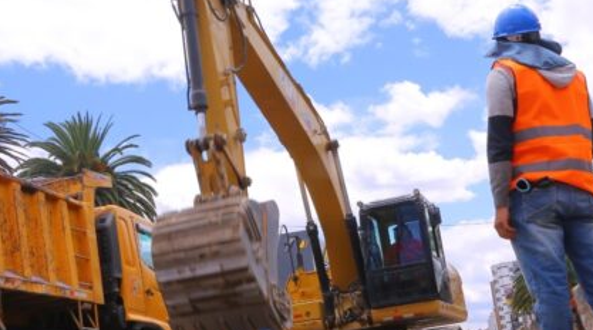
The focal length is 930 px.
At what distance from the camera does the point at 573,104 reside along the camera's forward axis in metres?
5.11

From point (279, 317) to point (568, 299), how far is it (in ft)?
5.56

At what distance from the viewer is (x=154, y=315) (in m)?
10.8

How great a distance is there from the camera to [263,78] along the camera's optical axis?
8.27 metres

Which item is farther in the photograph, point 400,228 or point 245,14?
point 400,228

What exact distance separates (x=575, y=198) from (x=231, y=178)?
2081 millimetres

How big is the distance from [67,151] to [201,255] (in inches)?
1254

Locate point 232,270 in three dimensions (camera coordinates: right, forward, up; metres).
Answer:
(-0.36, 5.23, -0.60)

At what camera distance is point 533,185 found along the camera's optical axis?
493 cm

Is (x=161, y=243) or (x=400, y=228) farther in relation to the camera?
(x=400, y=228)

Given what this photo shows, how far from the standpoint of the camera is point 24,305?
9.03 m

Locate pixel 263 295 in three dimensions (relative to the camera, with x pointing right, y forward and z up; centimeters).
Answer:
(-19, 537, -75)

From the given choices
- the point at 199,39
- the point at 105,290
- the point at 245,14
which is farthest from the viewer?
the point at 105,290

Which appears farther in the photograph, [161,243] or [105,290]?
[105,290]

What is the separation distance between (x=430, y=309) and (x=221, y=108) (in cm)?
535

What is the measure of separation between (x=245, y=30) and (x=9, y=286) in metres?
3.05

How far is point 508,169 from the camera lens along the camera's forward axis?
195 inches

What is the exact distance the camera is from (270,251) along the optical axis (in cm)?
571

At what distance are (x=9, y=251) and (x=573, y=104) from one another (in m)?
5.32

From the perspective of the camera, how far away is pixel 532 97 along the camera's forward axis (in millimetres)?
5000

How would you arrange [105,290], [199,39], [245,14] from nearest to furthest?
[199,39] → [245,14] → [105,290]

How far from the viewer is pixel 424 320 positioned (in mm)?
10985

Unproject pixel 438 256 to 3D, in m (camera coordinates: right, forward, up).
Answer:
(1.73, 11.56, -1.13)
